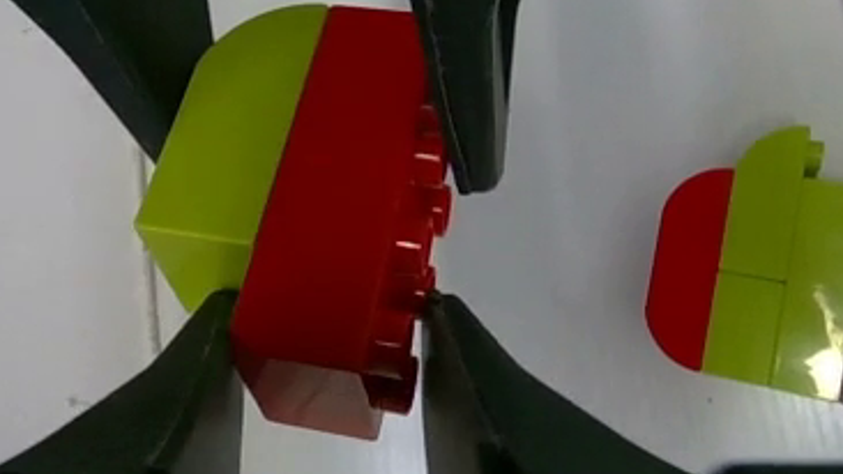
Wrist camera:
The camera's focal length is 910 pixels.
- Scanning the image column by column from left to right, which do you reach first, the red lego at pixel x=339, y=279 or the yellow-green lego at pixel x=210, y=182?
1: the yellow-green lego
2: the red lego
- 1
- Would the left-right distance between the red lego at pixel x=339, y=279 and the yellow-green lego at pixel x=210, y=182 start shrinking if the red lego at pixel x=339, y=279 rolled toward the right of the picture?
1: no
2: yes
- 1
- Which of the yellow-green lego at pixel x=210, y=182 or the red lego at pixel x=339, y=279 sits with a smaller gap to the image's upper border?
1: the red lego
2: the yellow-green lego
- 2
